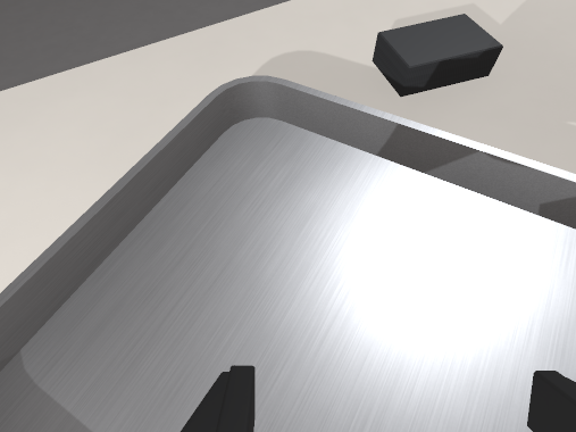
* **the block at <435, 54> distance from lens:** 22 cm
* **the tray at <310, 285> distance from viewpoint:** 16 cm
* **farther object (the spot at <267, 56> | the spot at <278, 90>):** the spot at <267, 56>
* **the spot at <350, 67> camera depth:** 25 cm
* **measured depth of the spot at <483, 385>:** 14 cm
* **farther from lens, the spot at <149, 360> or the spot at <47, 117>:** the spot at <47, 117>
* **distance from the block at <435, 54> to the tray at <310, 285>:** 17 cm
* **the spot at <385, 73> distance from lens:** 24 cm
